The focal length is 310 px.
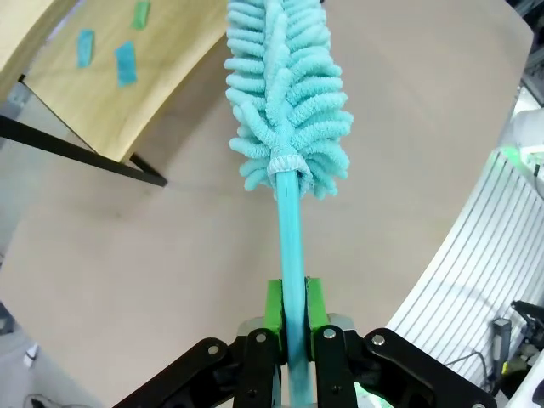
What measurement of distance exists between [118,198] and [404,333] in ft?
1.986

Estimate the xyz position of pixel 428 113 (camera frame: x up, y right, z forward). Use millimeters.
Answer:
(157, 252, 448)

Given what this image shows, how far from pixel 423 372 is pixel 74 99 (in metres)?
0.362

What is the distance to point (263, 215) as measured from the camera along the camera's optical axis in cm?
43.3

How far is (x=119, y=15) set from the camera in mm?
269

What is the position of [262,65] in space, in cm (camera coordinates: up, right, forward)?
(6.7, -0.6, 13.3)

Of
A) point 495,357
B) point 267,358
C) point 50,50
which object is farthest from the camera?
point 495,357

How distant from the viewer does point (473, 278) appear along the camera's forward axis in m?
0.596

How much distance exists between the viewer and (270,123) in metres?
0.128

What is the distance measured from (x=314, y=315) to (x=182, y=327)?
14.52 inches

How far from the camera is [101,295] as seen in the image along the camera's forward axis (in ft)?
1.375

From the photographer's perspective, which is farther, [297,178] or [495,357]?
[495,357]

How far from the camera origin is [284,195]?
0.420 feet

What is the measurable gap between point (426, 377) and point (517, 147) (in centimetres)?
79.7

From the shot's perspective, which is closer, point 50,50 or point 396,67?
point 50,50

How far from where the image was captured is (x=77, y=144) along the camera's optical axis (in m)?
0.420

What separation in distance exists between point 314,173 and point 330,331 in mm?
71

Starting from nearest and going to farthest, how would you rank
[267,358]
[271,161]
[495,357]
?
[267,358], [271,161], [495,357]

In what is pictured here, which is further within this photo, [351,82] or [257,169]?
[351,82]

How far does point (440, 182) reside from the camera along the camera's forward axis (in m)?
0.446

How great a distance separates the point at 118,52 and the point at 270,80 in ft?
0.797

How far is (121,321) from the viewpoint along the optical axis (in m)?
0.419

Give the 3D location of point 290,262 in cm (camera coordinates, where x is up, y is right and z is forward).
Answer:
(-2.2, 0.6, 12.6)
